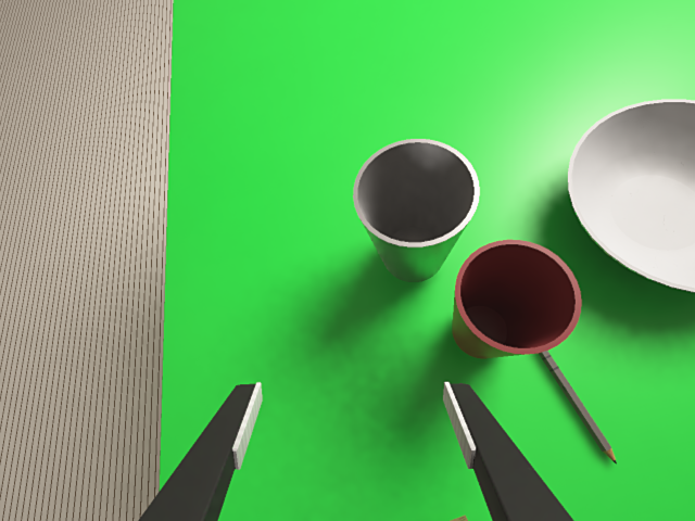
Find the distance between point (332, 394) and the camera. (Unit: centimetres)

Approximately 31.5 cm.

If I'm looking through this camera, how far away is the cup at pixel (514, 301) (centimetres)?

Approximately 27.9 cm.

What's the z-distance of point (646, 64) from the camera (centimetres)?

Approximately 38.2 cm.

